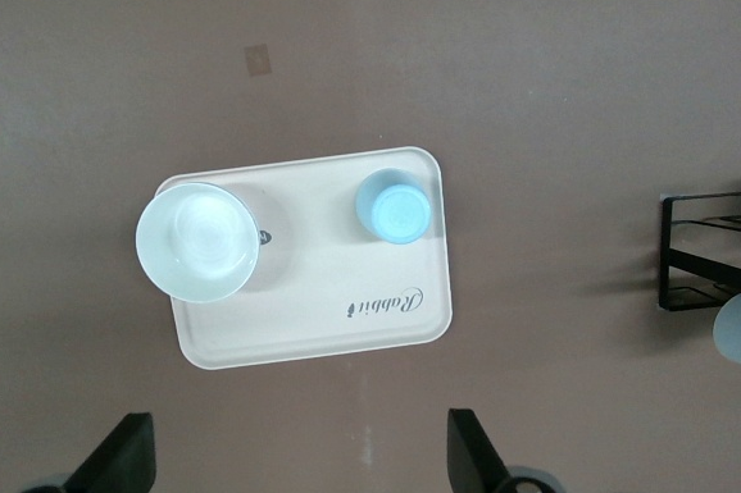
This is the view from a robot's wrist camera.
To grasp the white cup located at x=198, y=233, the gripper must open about 11.9 centimeters.
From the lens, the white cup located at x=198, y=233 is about 51.8 centimeters away.
